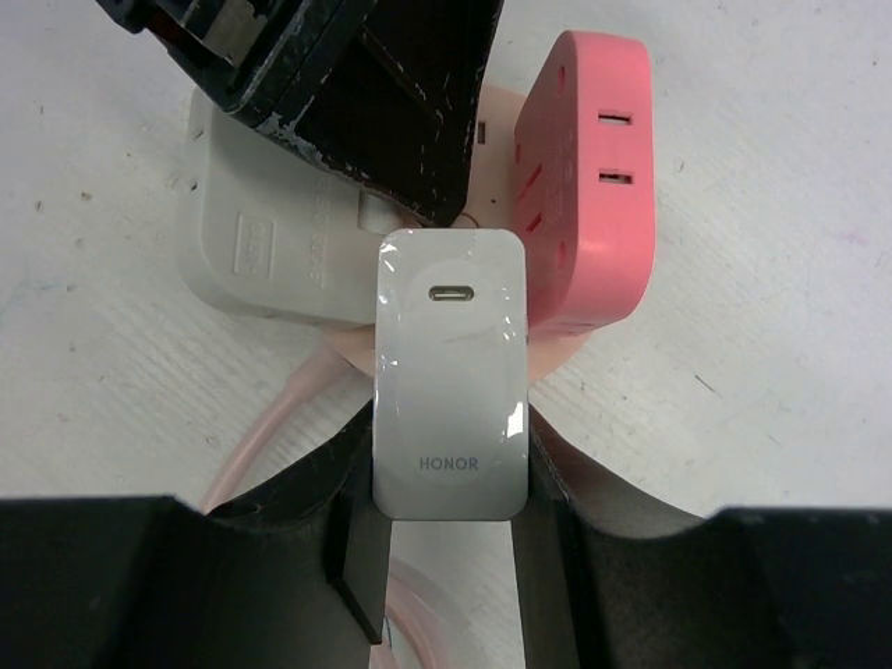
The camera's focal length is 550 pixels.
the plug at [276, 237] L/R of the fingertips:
left
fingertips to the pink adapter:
65 millimeters
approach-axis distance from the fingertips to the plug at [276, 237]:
20 millimeters
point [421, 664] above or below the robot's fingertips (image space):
below
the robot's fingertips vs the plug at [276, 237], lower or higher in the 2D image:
lower
